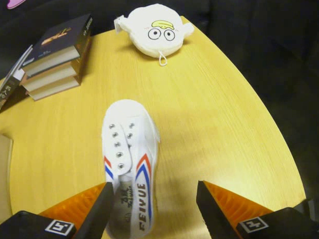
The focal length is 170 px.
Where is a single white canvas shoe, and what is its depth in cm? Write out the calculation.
Pixel: (131, 160)
Endpoints: (104, 170), (154, 170)
Size in pixels = 154 - 104 = 50 px
True size ≈ 6.6 cm
Distance from the camera = focal length * true size / size in pixels = 170 * 6.6 / 50 = 22.4 cm
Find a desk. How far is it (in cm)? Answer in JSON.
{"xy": [213, 124], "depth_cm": 28.0}
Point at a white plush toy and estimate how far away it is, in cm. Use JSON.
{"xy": [155, 31], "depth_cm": 34.3}
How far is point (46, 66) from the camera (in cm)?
33.1
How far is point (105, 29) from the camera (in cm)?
67.7
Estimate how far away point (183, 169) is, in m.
0.247
